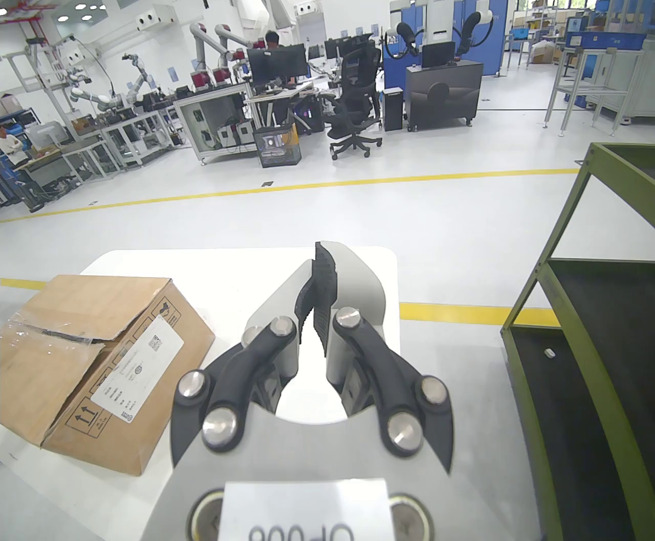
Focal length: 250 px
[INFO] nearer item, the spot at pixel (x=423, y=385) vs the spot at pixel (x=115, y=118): the spot at pixel (x=423, y=385)
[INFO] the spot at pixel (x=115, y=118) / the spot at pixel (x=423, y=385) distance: 470.4 cm
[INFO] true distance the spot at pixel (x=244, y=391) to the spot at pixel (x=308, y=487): 2.8 cm
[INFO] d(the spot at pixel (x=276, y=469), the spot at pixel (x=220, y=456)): 1.3 cm
